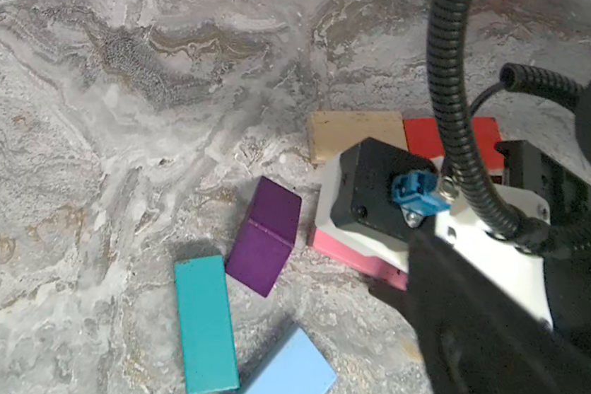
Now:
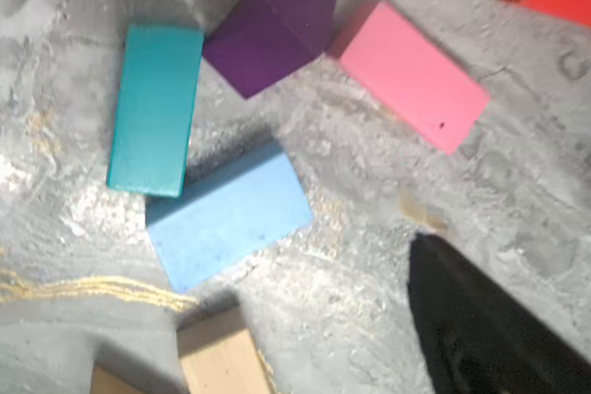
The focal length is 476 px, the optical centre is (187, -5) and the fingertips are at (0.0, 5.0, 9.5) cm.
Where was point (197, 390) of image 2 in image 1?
out of view
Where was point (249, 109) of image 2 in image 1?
[270, 305]
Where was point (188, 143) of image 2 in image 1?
[235, 345]
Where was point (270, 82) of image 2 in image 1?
[276, 278]
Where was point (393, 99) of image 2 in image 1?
[363, 265]
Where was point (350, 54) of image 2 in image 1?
[321, 240]
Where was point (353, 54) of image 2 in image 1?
[323, 239]
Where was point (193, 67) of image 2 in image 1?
[223, 284]
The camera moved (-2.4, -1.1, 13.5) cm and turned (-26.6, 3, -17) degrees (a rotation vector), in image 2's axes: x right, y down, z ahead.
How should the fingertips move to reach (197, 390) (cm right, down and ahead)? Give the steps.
Same point in image 1: out of view, so can't triangulate
Estimated depth ≈ 18.7 cm
Right of the camera ≈ 0.4 cm
Down from the camera ≈ 14.6 cm
From the fingertips = (right, down, depth) − fingertips = (0.4, 14.6, 18.7) − (0.0, 5.0, 9.5) = (0.4, 9.6, 9.2) cm
Between the fingers? no
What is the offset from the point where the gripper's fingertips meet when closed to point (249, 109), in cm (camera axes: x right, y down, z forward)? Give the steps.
Same point in image 1: (270, 305)
Lens distortion: small, but non-square pixels can throw off triangulation
Estimated depth ≈ 19.9 cm
Right of the camera ≈ 2.6 cm
Down from the camera ≈ 4.5 cm
From the fingertips = (right, down, depth) − fingertips = (2.6, 4.5, 19.9) − (0.0, 5.0, 9.5) = (2.6, -0.5, 10.4) cm
Between the fingers? no
